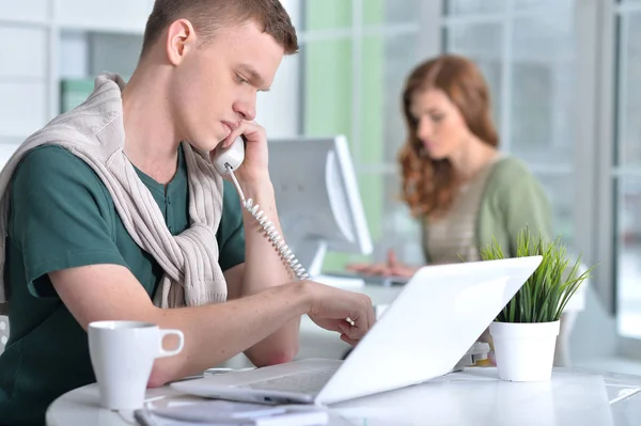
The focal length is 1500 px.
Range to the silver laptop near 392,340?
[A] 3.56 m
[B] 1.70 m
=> B
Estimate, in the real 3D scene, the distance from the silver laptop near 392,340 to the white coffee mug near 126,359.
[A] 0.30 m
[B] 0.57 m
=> A
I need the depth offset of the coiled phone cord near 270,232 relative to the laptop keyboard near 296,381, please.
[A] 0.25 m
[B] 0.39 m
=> B
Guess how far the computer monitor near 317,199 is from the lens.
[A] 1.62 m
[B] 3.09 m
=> B
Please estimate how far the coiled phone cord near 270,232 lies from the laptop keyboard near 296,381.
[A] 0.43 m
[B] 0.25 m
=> A
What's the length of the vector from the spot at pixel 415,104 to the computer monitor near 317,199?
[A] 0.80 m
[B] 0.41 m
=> A
